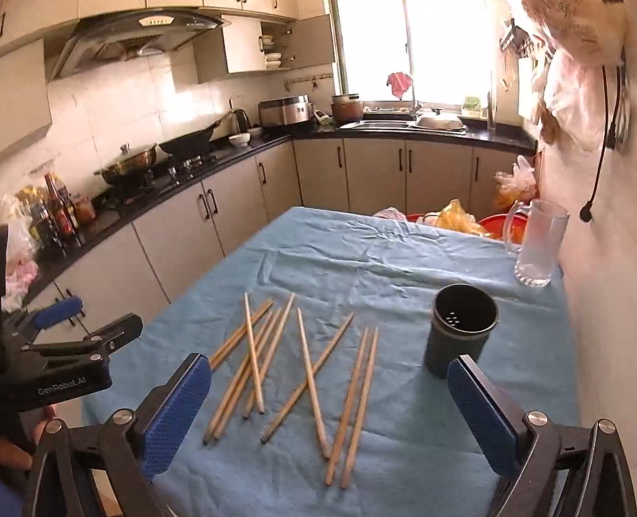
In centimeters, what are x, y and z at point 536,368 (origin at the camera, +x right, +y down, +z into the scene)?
(30.8, 15.2, 29.7)

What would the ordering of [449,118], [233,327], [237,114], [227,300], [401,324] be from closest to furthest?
[401,324] < [233,327] < [227,300] < [449,118] < [237,114]

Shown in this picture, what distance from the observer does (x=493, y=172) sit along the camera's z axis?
1.23 metres

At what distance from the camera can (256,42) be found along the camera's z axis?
1.52 metres

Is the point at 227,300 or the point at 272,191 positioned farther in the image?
the point at 272,191

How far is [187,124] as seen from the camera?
5.227ft

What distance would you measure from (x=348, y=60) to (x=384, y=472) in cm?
236.8

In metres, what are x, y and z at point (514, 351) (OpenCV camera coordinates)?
(0.285, 0.132, 0.330)

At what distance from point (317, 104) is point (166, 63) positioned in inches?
47.21

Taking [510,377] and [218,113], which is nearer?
[510,377]

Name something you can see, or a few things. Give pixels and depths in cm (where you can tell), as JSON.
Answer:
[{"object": "chopsticks", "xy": [308, 370], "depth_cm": 35.4}, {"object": "clear glass mug", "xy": [537, 244]}]

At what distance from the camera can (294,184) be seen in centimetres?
186.3

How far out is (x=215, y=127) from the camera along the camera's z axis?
1256mm

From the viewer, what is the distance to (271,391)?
344 millimetres

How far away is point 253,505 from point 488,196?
1.59 m

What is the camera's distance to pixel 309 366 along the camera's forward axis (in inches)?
14.17

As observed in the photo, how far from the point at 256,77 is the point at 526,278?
2.36m

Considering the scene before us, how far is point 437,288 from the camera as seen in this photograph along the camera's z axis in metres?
0.47
